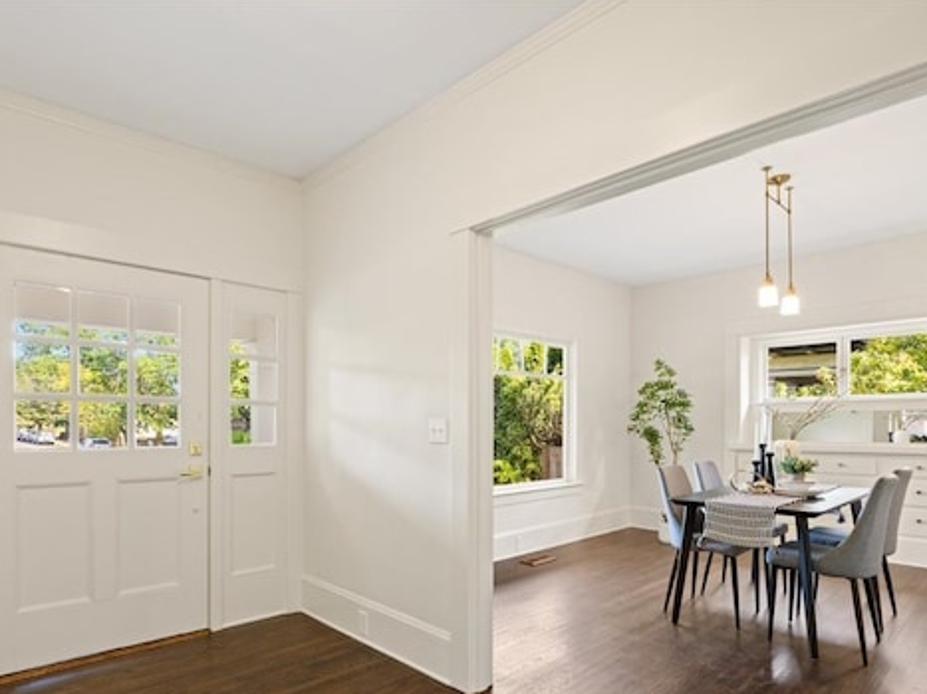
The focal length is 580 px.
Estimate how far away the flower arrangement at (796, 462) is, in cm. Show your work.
Edges: (776, 460), (817, 460)
Actual size ≈ 28.0 cm
Size in pixels = 817 − 776 = 41 px
Depth = focal length × actual size ÷ size in pixels = 580 × 28.0 ÷ 41 = 396.1 cm
